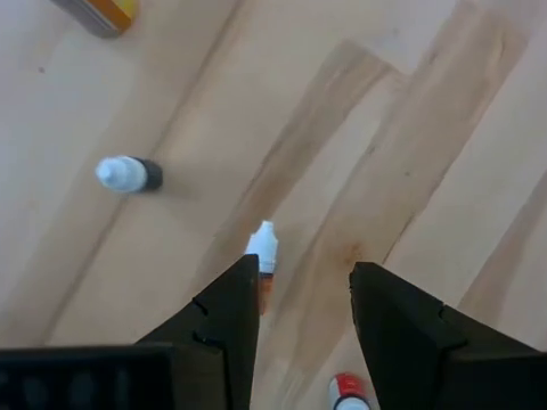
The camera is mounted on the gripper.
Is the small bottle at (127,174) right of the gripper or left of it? With respect to the fingers, the small bottle at (127,174) is located on the left.
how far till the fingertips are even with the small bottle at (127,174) Along where the gripper points, the separation between its tips and the small bottle at (127,174) is 6.6 cm.
